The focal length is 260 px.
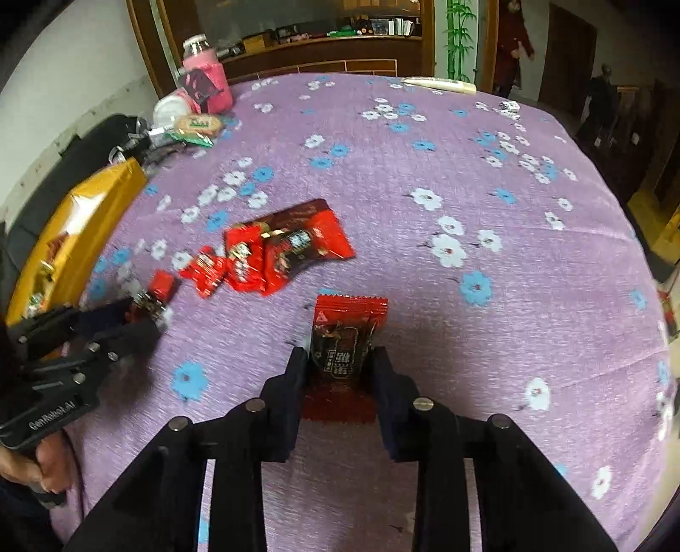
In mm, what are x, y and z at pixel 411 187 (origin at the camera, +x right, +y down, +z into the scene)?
(58, -79, 195)

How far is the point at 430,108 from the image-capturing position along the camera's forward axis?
0.947ft

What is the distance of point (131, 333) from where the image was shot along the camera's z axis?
0.121 meters

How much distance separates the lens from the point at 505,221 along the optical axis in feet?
0.548

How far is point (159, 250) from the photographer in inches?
7.40

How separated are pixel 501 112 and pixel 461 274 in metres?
0.349

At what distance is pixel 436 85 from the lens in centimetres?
34.1

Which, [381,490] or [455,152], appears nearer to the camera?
[381,490]

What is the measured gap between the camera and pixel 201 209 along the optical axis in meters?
0.209

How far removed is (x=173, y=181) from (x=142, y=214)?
0.059 metres

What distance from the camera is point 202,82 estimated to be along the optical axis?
0.309m

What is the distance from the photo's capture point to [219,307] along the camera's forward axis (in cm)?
15.3

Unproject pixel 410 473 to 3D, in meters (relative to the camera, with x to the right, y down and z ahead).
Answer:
(0.032, 0.085, 0.093)

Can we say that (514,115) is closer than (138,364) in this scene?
No

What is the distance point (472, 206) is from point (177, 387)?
0.788ft

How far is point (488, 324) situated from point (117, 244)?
1.092 feet

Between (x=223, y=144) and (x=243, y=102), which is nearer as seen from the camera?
(x=223, y=144)
